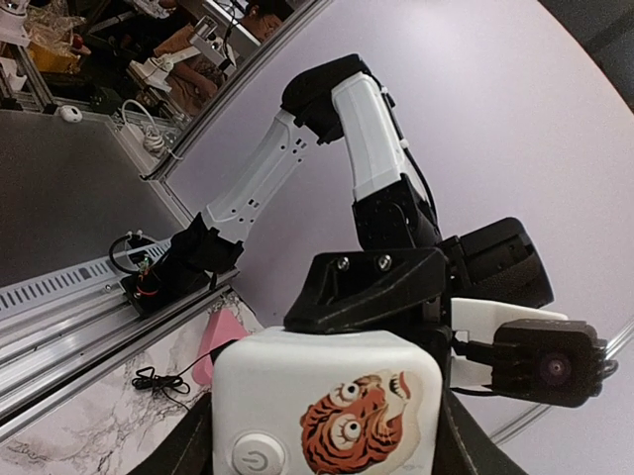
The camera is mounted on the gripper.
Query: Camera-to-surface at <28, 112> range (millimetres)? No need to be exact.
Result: 491 millimeters
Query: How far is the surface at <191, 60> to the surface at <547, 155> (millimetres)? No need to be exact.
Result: 1184 millimeters
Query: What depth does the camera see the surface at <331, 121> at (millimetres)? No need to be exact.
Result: 433 millimeters
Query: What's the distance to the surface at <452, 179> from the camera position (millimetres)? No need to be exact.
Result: 618 millimeters
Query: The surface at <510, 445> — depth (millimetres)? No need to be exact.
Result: 622 millimeters
